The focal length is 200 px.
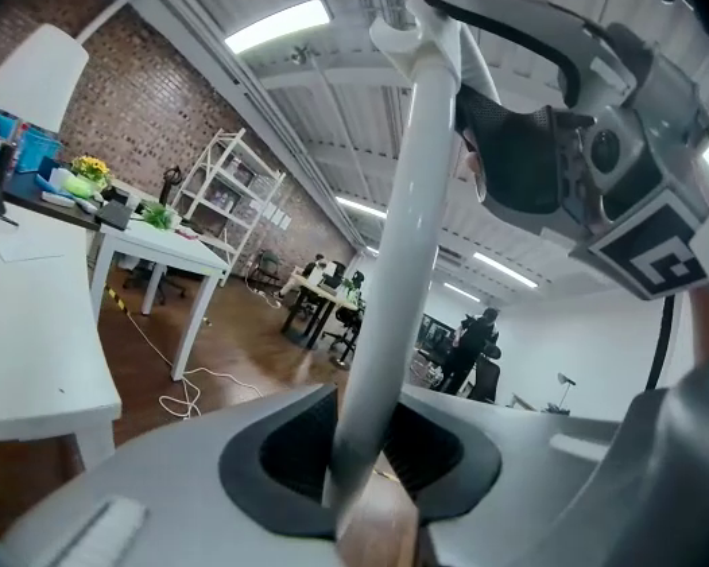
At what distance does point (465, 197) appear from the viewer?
2483 mm

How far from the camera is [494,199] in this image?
9.8 cm

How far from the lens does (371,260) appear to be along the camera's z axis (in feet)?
17.69

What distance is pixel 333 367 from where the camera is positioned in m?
2.37

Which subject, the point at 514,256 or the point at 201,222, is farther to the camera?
the point at 514,256

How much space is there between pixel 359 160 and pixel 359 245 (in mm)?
2672

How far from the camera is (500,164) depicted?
9.0 cm

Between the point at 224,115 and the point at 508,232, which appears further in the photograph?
the point at 508,232

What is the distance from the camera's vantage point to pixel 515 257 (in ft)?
11.48

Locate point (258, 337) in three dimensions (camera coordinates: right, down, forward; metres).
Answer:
(-1.042, 0.584, 2.046)

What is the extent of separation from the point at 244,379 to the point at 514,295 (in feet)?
20.16

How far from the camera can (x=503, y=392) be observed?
342.7cm

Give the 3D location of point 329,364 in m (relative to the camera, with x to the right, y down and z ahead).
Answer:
(-0.304, 0.992, 2.383)

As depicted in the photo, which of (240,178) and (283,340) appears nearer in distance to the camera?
(283,340)

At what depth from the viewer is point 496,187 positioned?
3.69 inches

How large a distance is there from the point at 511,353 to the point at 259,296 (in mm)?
5503

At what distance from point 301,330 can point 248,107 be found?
11.506ft

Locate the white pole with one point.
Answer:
[399,244]
